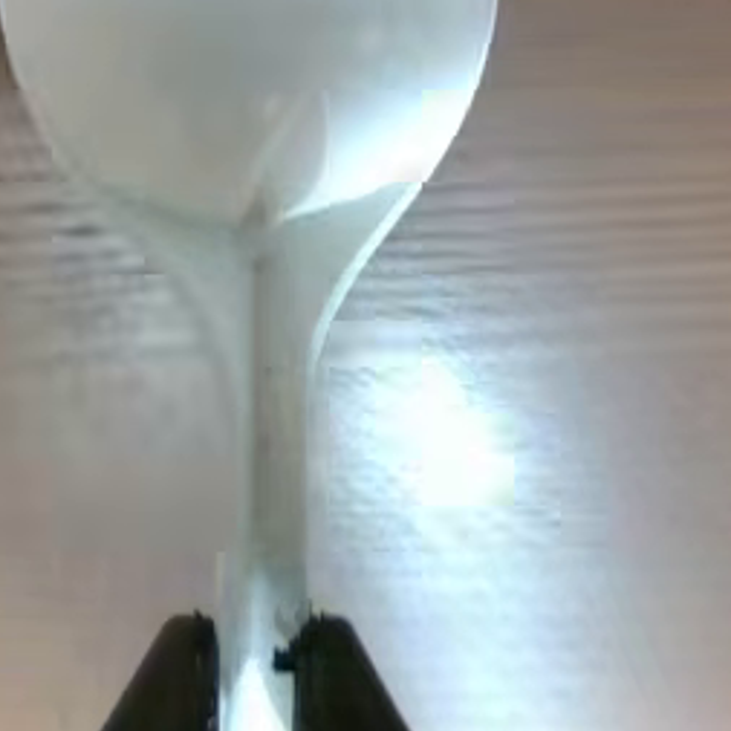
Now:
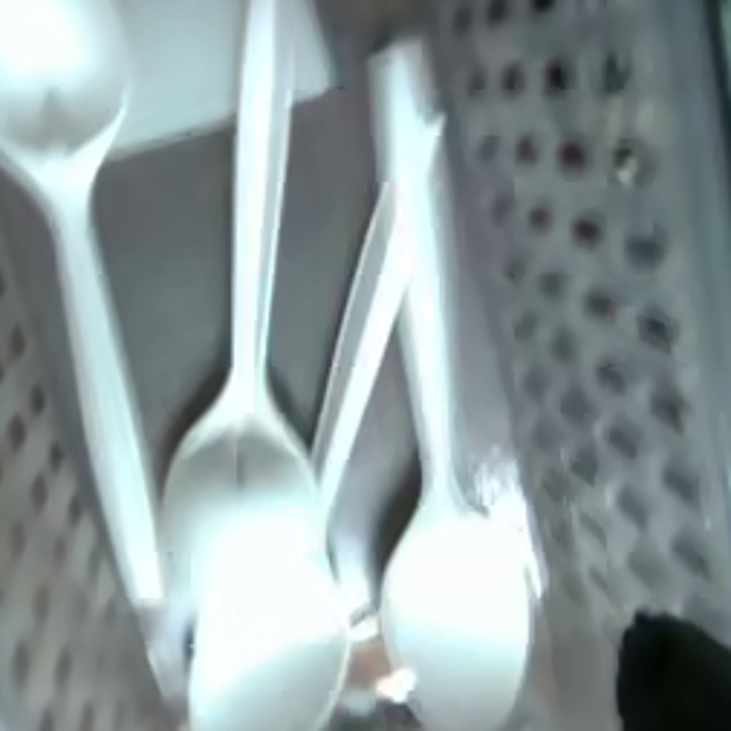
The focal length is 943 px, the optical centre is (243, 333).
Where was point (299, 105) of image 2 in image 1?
out of view
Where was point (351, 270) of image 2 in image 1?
out of view
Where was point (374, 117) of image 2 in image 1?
out of view
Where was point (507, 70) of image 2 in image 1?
out of view
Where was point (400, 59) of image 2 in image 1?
out of view
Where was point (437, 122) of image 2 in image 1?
out of view
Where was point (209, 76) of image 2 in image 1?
out of view
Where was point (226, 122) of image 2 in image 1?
out of view
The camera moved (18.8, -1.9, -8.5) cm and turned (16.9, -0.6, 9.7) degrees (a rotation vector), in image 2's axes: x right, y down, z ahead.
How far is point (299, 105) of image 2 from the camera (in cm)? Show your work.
Same point in image 1: out of view, so can't triangulate
Depth ≈ 20.9 cm
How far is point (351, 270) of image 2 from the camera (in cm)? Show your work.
Same point in image 1: out of view, so can't triangulate
Depth ≈ 21.8 cm
